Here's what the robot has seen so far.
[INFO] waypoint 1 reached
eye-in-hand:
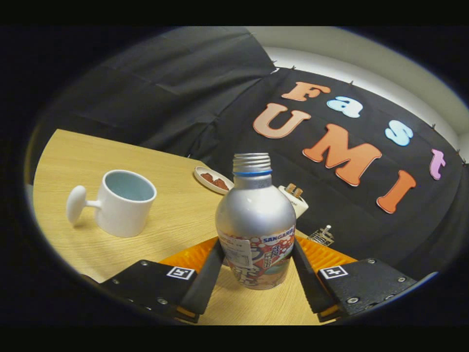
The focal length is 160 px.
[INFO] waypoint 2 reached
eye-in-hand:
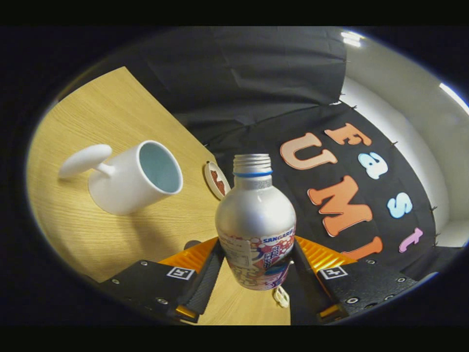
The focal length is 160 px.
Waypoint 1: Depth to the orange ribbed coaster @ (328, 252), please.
Its depth is about 3.9 inches.
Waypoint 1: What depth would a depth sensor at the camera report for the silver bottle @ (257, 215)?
Estimated at 3.8 inches.
